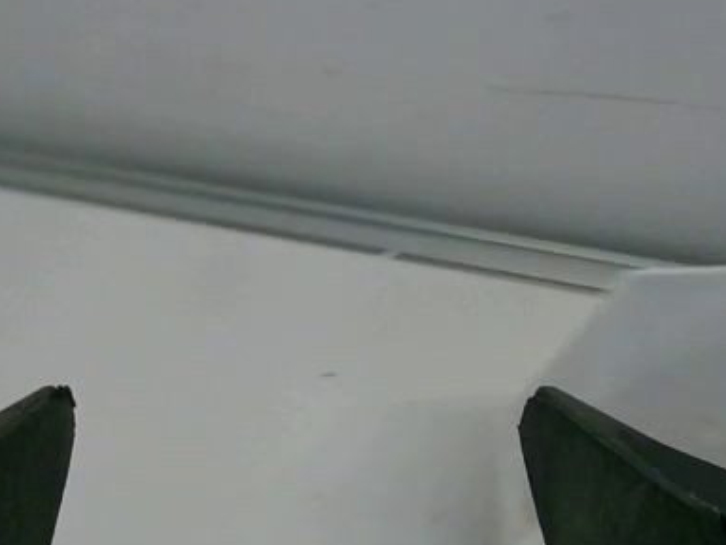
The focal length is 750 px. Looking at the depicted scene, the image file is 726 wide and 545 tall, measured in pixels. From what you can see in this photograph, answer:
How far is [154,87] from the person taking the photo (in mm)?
671

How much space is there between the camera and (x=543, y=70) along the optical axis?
0.559 meters

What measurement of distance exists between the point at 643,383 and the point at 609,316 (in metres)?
0.073

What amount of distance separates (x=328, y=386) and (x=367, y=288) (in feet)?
0.326

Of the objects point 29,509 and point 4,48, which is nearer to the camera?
point 29,509

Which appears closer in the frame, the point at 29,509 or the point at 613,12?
the point at 29,509

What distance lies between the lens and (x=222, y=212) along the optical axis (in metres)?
0.727

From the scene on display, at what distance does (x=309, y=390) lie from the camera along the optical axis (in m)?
0.613

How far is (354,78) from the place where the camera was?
608 mm

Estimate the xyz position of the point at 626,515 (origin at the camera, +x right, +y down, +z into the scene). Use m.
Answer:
(0.036, 0.034, 0.104)

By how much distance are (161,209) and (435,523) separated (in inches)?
15.79

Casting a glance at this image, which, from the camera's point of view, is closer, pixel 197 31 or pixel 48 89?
pixel 197 31

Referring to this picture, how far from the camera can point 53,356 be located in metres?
0.639

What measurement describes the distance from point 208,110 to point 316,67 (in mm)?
127

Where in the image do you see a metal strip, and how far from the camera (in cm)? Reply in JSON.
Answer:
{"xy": [259, 209], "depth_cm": 72.9}

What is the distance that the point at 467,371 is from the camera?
61.7cm

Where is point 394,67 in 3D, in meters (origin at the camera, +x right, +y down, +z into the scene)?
(0.023, -0.160, 0.587)

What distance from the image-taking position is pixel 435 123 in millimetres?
627
